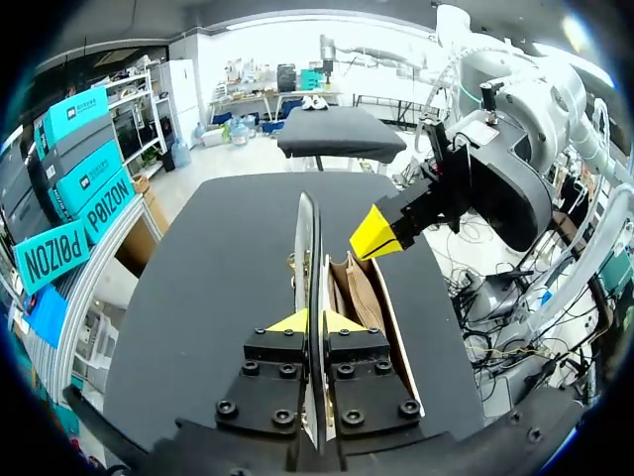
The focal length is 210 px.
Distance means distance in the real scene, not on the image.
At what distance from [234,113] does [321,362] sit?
16.856ft

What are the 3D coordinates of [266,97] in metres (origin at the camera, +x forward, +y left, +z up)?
(3.781, 1.081, 3.023)

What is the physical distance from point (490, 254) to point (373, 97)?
160.66 inches

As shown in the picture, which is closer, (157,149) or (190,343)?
(190,343)

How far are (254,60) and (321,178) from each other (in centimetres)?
494.7

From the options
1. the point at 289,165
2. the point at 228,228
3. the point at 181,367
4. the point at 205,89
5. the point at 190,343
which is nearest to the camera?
the point at 181,367

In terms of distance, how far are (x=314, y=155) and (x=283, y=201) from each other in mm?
564

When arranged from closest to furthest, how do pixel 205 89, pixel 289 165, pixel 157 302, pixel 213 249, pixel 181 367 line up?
pixel 181 367 → pixel 157 302 → pixel 213 249 → pixel 289 165 → pixel 205 89

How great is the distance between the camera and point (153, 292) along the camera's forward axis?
0.351 m

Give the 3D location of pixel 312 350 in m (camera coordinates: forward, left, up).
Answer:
(0.094, 0.002, -0.057)

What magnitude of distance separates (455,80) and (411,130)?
3739mm

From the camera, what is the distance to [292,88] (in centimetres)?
366.8

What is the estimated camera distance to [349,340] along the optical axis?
3.23 inches

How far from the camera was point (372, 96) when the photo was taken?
3.785 meters

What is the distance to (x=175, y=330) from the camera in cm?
29.6

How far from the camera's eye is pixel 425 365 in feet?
0.847

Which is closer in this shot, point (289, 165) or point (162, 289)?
point (162, 289)

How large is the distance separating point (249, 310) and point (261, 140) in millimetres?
3879

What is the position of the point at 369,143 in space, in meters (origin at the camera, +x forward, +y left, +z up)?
(0.998, -0.274, 0.484)

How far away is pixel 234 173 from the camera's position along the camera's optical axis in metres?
2.599

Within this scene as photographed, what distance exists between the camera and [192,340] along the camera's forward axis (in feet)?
0.945

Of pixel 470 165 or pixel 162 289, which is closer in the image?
pixel 470 165

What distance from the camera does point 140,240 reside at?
2.717 ft
